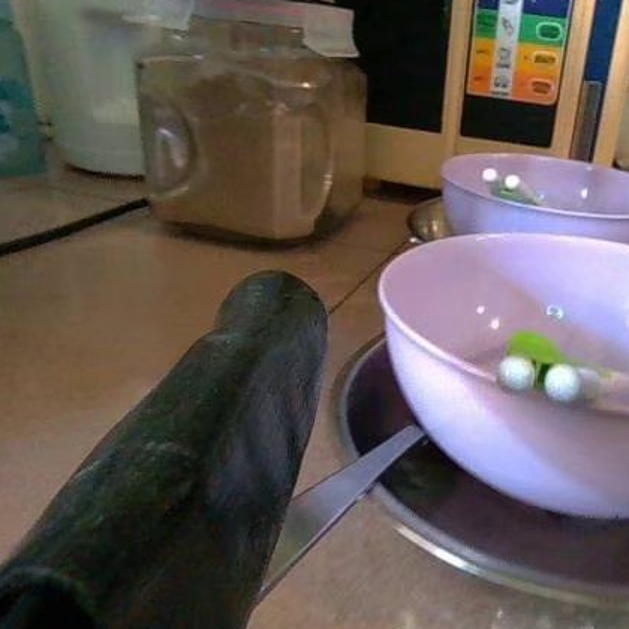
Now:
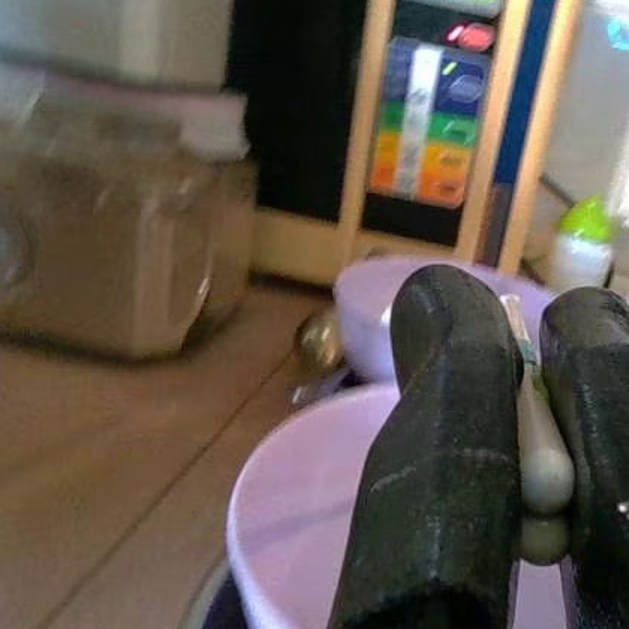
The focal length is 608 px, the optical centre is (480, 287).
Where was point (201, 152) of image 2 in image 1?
[319, 53]
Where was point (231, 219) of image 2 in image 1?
[347, 120]
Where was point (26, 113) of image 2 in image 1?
[183, 25]
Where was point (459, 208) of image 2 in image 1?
[553, 106]
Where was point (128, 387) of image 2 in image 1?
[272, 262]
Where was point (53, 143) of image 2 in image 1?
[203, 51]
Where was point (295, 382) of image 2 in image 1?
hidden
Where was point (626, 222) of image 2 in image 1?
out of view
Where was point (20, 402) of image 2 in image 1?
[193, 270]
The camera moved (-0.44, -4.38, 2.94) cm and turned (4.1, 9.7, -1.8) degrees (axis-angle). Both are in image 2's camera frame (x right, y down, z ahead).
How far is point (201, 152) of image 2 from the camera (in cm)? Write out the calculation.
Match in image 1: (319, 53)
Lens distortion: small
Corrected for the turn = (319, 53) rotated by (-4.1, -9.7, 1.8) degrees = (216, 83)
Shift in y = 83 - 152 = -69 px
Pixels from centre = 83 - 287 = -204 px
Depth = (focal length × move down - pixels from centre × move ahead) / shift = (608 × (-4.38) - (-204) × 2.94) / (-69) = (-2663.04 - (-599.76)) / (-69) = -2063.28 / (-69) = 29.9 cm
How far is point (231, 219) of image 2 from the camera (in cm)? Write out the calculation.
Match in image 1: (347, 120)
Lens distortion: small
Corrected for the turn = (347, 120) rotated by (-4.1, -9.7, 1.8) degrees = (242, 153)
Shift in y = 153 - 219 = -66 px
Pixels from centre = 153 - 287 = -134 px
Depth = (focal length × move down - pixels from centre × move ahead) / shift = (608 × (-4.38) - (-134) × 2.94) / (-66) = (-2663.04 - (-393.96)) / (-66) = -2269.08 / (-66) = 34.4 cm
